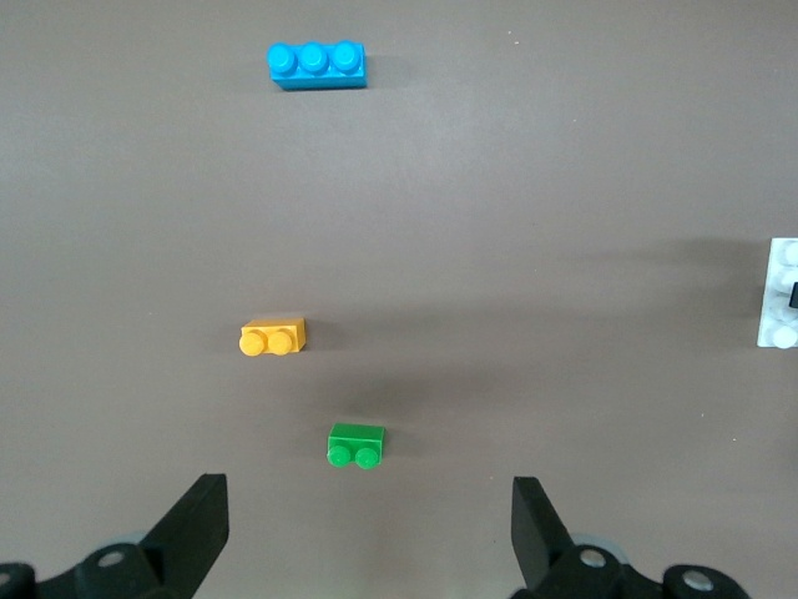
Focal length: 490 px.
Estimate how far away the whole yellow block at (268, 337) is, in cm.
52.1
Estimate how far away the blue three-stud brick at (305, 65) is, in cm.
48.5
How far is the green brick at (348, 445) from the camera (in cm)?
57.0
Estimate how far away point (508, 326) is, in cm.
56.6
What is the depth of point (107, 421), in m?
0.601
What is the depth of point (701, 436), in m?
0.589
